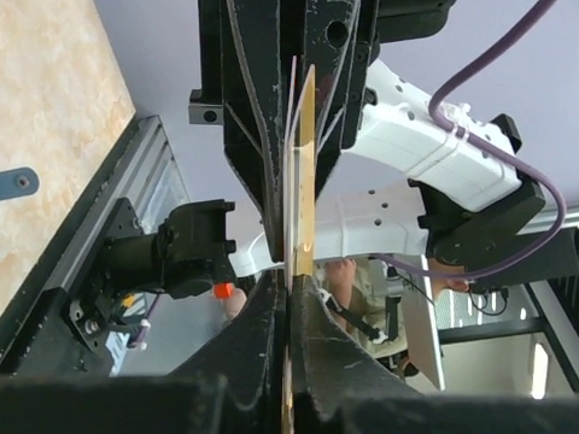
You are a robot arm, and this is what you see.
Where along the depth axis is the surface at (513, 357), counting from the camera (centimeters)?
409.4 cm, roughly.
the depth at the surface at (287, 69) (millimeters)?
Somewhere near 188 mm.
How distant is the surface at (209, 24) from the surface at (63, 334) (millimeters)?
Around 362 mm.
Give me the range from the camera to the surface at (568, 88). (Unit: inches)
29.3 in or so.
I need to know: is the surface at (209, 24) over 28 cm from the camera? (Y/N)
N
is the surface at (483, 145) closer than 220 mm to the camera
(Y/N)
N
